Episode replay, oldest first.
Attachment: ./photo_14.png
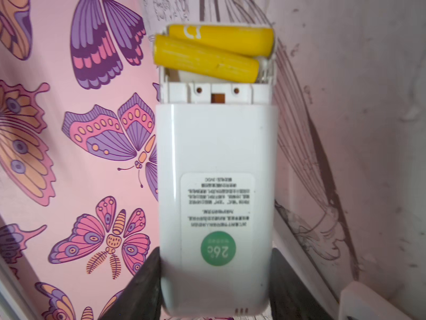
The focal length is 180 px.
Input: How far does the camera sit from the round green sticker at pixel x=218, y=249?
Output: From the viewpoint of this photo, the round green sticker at pixel x=218, y=249 is 3.2 in away.
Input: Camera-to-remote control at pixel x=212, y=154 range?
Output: In this image, the depth of the remote control at pixel x=212, y=154 is roughly 3.0 in.
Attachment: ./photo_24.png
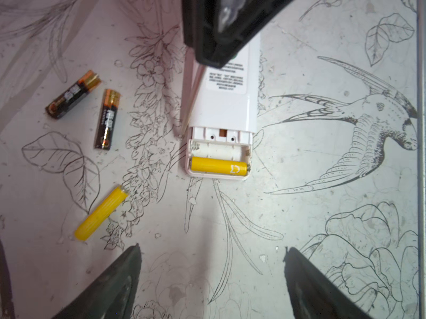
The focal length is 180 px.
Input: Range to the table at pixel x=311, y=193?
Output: The table at pixel x=311, y=193 has a depth from the camera of 6.4 in.
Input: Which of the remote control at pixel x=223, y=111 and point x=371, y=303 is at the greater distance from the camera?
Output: Between the remote control at pixel x=223, y=111 and point x=371, y=303, the object deeper in the scene is point x=371, y=303.
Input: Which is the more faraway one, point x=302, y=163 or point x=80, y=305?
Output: Comparing point x=80, y=305 and point x=302, y=163, the more distant object is point x=302, y=163.
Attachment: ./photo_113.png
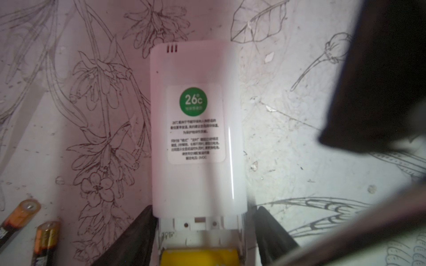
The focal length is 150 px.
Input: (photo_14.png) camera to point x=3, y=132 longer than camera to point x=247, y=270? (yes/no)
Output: yes
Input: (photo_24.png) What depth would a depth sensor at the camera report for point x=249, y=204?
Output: The z-distance from the camera to point x=249, y=204 is 6.1 in.
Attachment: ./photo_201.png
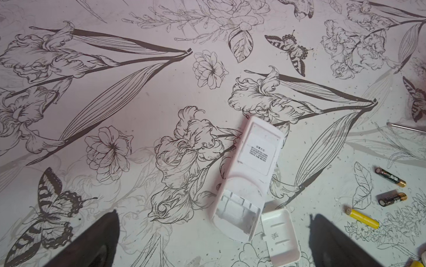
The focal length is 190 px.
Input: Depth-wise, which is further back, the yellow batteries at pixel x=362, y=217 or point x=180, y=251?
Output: Of the two, the yellow batteries at pixel x=362, y=217 and point x=180, y=251, the farther is the yellow batteries at pixel x=362, y=217.
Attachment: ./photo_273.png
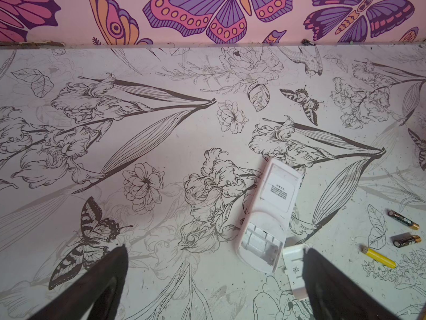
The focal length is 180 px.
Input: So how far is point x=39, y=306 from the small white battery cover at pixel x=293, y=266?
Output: The small white battery cover at pixel x=293, y=266 lies at a distance from point x=39, y=306 of about 11.3 in.
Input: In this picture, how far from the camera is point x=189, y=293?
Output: From where the picture was taken, point x=189, y=293 is about 8.2 in away.
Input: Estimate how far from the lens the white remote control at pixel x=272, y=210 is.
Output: In this image, the depth of the white remote control at pixel x=272, y=210 is roughly 9.8 in.
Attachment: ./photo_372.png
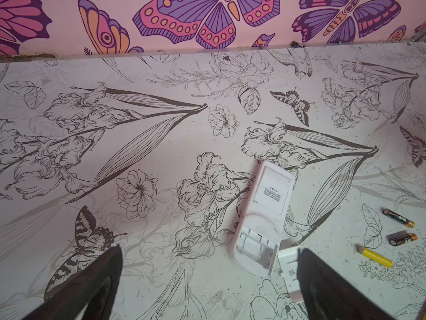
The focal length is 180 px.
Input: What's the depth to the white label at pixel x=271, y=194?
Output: The depth of the white label at pixel x=271, y=194 is 10.3 in.
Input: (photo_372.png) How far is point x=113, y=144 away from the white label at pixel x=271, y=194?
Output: The distance from point x=113, y=144 to the white label at pixel x=271, y=194 is 9.6 in.
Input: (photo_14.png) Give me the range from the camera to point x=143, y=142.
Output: Seen from the camera, point x=143, y=142 lies at a depth of 17.0 in.
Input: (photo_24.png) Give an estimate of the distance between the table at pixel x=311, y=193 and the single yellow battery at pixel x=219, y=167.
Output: Measured point to point, the table at pixel x=311, y=193 and the single yellow battery at pixel x=219, y=167 are 3.6 in apart.
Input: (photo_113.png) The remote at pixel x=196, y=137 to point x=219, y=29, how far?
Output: The distance separating the remote at pixel x=196, y=137 and point x=219, y=29 is roughly 3.0 in.
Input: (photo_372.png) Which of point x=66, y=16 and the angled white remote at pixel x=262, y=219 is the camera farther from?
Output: When point x=66, y=16 and the angled white remote at pixel x=262, y=219 are compared by camera distance, the farther is point x=66, y=16.
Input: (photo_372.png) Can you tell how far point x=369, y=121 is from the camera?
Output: The z-distance from the camera to point x=369, y=121 is 15.2 in.
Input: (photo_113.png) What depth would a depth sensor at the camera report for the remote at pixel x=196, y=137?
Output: From the lens, the remote at pixel x=196, y=137 is about 3.3 in away.
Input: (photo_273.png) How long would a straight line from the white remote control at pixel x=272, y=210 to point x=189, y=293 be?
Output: Straight-line distance, the white remote control at pixel x=272, y=210 to point x=189, y=293: 5.5 in.
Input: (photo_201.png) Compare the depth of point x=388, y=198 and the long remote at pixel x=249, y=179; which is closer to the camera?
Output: Of the long remote at pixel x=249, y=179 and point x=388, y=198, the one nearer the lens is the long remote at pixel x=249, y=179.
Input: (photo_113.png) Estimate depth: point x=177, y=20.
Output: The estimated depth of point x=177, y=20 from the camera is 4.2 in.
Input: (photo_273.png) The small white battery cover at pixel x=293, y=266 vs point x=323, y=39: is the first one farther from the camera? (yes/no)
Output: no
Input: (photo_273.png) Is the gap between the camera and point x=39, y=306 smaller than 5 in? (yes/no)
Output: no
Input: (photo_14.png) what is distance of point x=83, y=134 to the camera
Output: The depth at point x=83, y=134 is 14.9 in.
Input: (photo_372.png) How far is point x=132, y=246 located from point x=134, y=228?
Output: Straight-line distance, point x=132, y=246 to point x=134, y=228: 0.8 in.
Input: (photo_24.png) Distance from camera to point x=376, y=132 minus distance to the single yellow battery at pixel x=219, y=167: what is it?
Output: The offset in depth of point x=376, y=132 relative to the single yellow battery at pixel x=219, y=167 is 1.5 in.
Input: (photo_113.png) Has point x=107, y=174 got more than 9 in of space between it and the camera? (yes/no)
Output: no
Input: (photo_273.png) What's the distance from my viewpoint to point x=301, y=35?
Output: In camera coordinates, point x=301, y=35 has a depth of 17.8 in.
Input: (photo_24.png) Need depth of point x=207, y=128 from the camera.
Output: The distance between the camera and point x=207, y=128 comes out to 5.4 in.
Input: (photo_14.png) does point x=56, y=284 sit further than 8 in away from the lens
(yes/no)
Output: yes
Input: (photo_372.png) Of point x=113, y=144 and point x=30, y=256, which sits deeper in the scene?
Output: Between point x=113, y=144 and point x=30, y=256, the object deeper in the scene is point x=113, y=144.
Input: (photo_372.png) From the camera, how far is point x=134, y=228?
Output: Along the camera's viewing axis, point x=134, y=228 is 8.9 in out.
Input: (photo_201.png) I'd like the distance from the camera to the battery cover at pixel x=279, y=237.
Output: The distance from the camera to the battery cover at pixel x=279, y=237 is 10.1 in.
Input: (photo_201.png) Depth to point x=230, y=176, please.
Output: The distance between the lens and point x=230, y=176 is 9.8 in.
